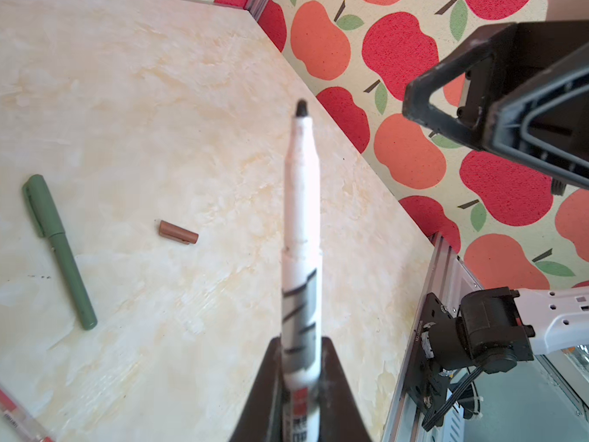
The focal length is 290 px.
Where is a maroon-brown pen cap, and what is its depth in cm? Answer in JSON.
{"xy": [174, 232], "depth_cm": 31.2}
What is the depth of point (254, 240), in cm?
37.9
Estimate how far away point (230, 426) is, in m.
0.26
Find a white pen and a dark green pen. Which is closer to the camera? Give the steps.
White pen: pixel (304, 229), depth ≈ 6.6 cm
Dark green pen: pixel (36, 191), depth ≈ 25.4 cm
Comparison: 6.6 < 25.4
Closer: white pen
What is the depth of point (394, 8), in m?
0.62
